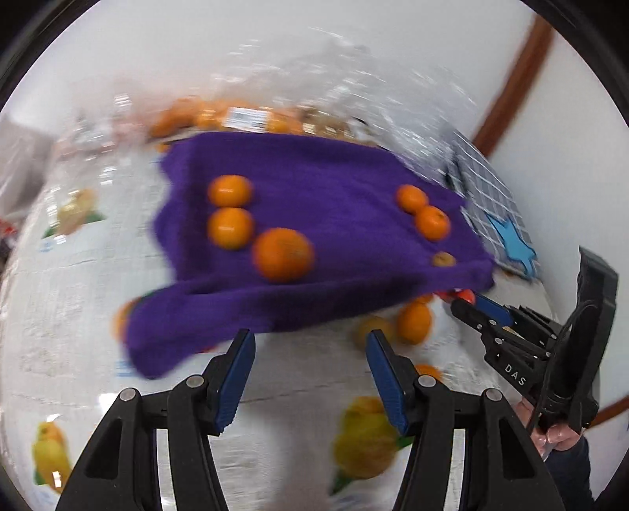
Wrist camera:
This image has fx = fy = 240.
Input: Which one is closer to the lens, the spot at pixel (250, 340) or the spot at pixel (229, 261), in this image?
Output: the spot at pixel (250, 340)
Input: Work out how far the spot at pixel (498, 262) is from the spot at pixel (344, 198).
Output: 258 mm
Input: I want to know how far the spot at pixel (229, 261) is from the spot at pixel (219, 149).
Output: 139 mm
Input: The spot at pixel (219, 149) — depth?
Output: 227 mm
